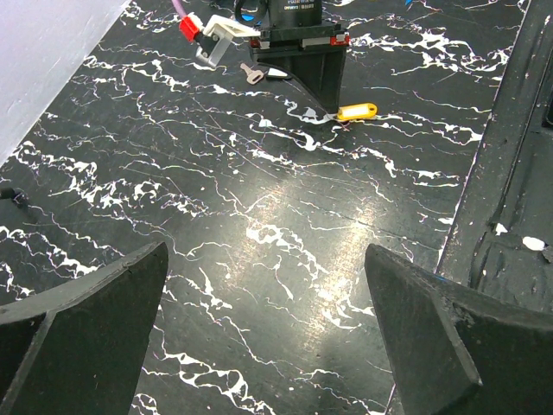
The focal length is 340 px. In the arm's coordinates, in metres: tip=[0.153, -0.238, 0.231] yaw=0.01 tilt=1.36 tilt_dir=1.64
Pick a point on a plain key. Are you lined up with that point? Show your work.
Plain key: pixel (254, 75)
Going straight down, the gripper lands at: (327, 325)
Offset right in the picture ≈ -0.079 m
Offset up in the picture ≈ 0.355 m
Picture right, in the arm's axes = (cos(yaw), sin(yaw)) = (cos(0.01), sin(0.01)) = (1.000, 0.010)
Picture up, in the arm's axes = (-sin(yaw), cos(yaw)) = (-0.010, 1.000)
Move = offset right * picture right + offset up * picture up = -0.079 * (1.000, 0.010) + 0.355 * (-0.010, 1.000) = (-0.083, 0.354) m
New position = tip + move = (0.153, -0.238) + (-0.083, 0.354) = (0.070, 0.116) m
Distance to move = sqrt((-0.083)^2 + 0.354^2) = 0.364 m
Lined up (within 0.02 m)? 0.364 >= 0.02, so no
